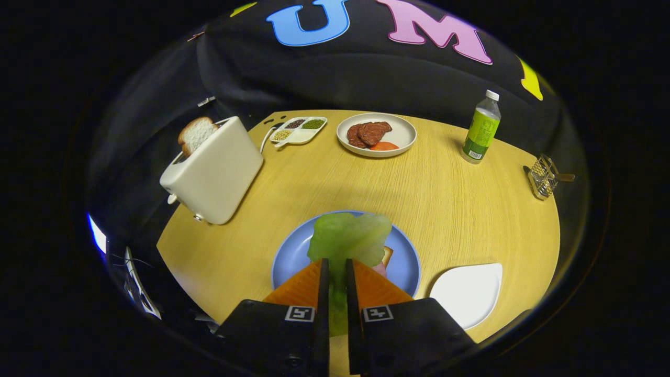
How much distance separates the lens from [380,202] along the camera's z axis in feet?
0.971

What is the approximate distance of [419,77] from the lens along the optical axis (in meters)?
0.381

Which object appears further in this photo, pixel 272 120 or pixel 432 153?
pixel 272 120

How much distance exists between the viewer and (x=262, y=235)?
0.283 metres

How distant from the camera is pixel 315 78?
49.3cm

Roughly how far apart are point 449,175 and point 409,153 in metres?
0.110

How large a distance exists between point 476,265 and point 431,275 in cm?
9.1

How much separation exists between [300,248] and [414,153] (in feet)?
1.098

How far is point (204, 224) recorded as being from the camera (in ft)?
1.015

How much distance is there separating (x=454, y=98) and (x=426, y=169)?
15.03 inches

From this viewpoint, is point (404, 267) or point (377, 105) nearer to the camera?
point (404, 267)

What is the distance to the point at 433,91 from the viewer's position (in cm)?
40.8

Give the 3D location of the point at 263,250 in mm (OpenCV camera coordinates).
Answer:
(-133, 110, 264)

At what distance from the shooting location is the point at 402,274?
20.0 cm

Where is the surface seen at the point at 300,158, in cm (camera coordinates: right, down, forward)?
(-9.6, -10.4, 40.2)

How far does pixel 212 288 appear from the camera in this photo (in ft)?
0.702

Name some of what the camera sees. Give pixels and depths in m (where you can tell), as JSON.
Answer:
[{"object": "green-labelled bottle", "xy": [482, 129]}, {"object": "desk", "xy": [445, 209], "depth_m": 0.266}, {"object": "white tray", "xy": [468, 293]}, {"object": "blue plate", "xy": [293, 251], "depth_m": 0.238}, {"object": "toaster", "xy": [214, 173], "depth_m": 0.251}, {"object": "small wire rack", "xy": [543, 177]}]

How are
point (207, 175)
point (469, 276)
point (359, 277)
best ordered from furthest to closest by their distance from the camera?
point (207, 175) > point (469, 276) > point (359, 277)
